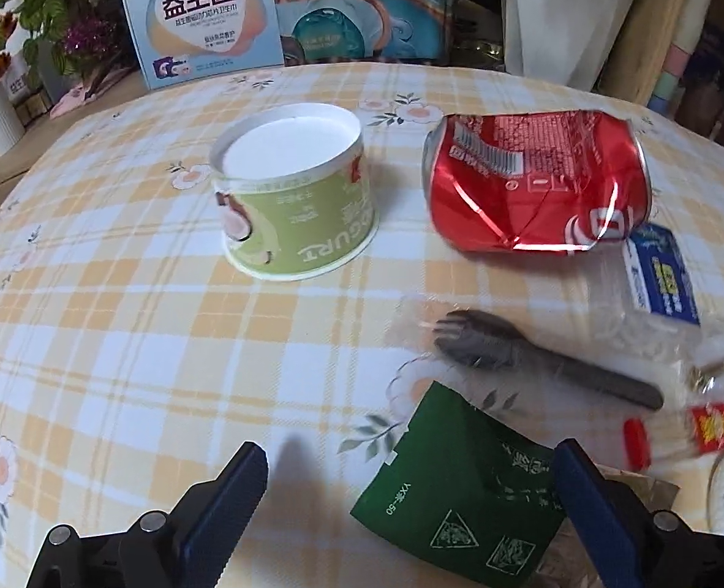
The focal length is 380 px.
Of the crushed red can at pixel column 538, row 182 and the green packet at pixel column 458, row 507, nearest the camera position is the green packet.
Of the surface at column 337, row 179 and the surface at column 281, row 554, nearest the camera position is the surface at column 281, row 554.
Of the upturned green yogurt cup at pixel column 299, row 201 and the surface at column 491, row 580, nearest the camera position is the surface at column 491, row 580.
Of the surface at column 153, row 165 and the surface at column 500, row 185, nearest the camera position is the surface at column 500, row 185.
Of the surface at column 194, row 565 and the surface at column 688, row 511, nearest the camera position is the surface at column 194, row 565.
